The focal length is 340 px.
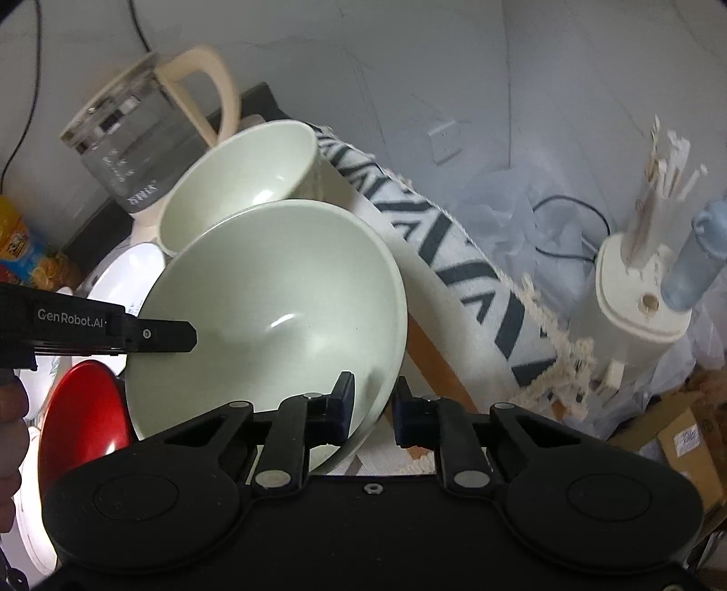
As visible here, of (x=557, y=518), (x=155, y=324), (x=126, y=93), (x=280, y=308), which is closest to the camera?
(x=557, y=518)

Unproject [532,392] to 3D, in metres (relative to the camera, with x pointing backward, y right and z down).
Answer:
(-0.178, 0.093, 0.054)

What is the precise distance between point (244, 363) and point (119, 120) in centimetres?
27.4

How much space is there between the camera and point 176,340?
0.505ft

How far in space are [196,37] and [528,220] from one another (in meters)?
0.783

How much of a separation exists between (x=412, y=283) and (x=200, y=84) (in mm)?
433

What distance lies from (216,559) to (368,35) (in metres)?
0.639

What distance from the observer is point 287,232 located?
0.168 metres

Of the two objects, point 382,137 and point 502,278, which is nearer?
point 502,278

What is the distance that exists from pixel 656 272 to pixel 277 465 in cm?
59.1

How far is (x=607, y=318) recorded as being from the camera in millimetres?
425

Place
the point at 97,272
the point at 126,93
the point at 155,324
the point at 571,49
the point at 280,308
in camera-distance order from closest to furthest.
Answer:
1. the point at 155,324
2. the point at 280,308
3. the point at 126,93
4. the point at 97,272
5. the point at 571,49

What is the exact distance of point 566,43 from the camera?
0.440m

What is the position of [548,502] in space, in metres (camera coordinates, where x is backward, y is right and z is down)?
(-0.045, 0.030, 0.035)

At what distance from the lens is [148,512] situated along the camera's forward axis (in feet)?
0.127

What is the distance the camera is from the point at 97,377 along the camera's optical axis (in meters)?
0.159

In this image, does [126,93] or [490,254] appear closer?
[126,93]

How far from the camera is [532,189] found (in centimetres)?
77.4

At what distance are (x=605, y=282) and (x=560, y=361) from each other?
0.362 m

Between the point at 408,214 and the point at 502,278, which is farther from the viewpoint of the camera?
the point at 408,214

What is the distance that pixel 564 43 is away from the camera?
1.452ft

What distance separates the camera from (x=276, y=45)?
0.389 m

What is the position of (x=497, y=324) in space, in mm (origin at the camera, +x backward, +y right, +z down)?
(-193, 74, 15)
